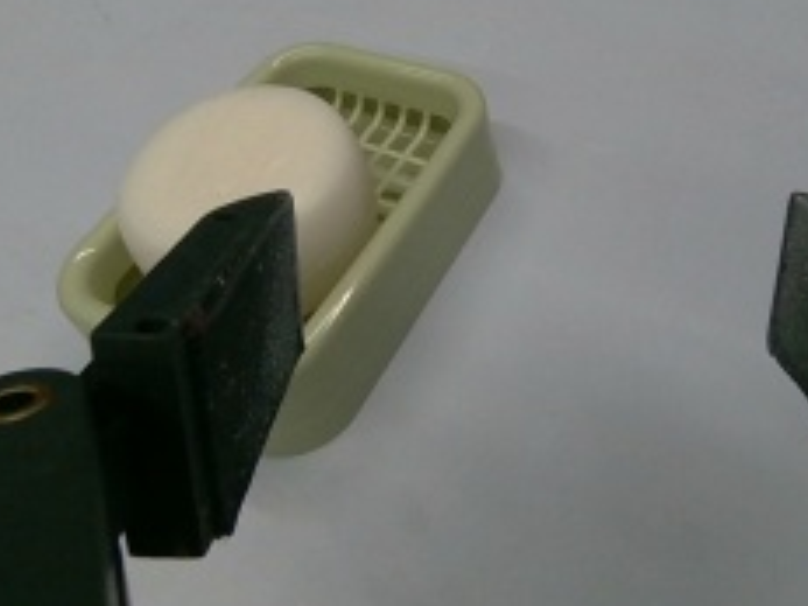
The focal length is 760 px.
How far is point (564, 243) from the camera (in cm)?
23.1
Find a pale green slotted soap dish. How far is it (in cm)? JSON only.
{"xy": [410, 106], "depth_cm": 24.8}
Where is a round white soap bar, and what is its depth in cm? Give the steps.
Pixel: (260, 138)
Endpoints: (136, 158), (373, 219)
Apparent size = √((373 − 136)² + (219 − 158)²) = 245 px
True size ≈ 6.6 cm
Depth = focal length × true size ÷ apparent size = 760 × 6.6 ÷ 245 = 20.5 cm
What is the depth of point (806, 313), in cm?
9.5
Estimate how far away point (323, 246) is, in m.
0.189
